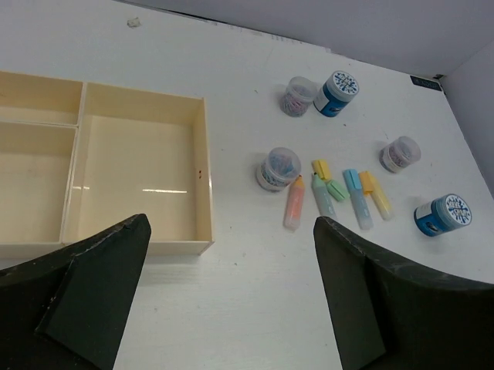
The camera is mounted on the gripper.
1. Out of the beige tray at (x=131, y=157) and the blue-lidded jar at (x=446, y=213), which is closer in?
The beige tray
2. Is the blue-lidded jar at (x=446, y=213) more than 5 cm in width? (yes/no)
Yes
